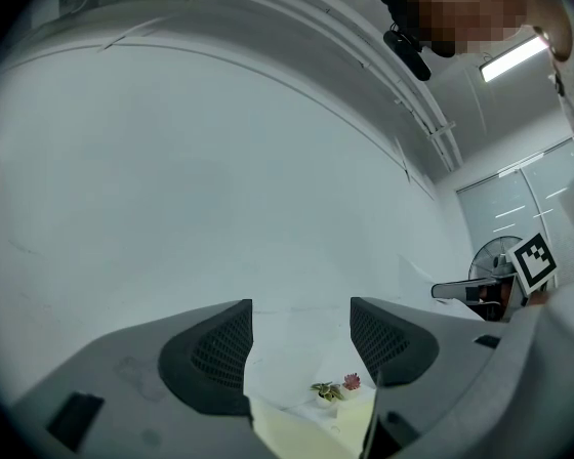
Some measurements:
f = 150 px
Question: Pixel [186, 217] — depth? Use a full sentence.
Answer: The distance between the camera and pixel [186, 217] comes out to 34.8 cm.

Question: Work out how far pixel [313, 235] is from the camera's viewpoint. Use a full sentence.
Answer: Seen from the camera, pixel [313, 235] lies at a depth of 49.7 cm.

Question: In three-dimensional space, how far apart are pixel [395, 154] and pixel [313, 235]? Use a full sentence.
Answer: In the real scene, pixel [395, 154] and pixel [313, 235] are separated by 134.0 cm, point to point.

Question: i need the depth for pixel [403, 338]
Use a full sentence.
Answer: Pixel [403, 338] lies at roughly 4.5 cm from the camera.

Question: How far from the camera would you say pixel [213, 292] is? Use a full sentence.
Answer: Pixel [213, 292] lies at roughly 33.3 cm from the camera.

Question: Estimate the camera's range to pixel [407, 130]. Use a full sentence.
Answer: Seen from the camera, pixel [407, 130] lies at a depth of 181.7 cm.

